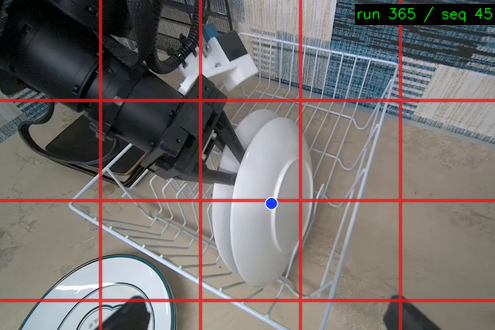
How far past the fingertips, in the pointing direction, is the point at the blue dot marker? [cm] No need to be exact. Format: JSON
{"estimate_cm": 16}

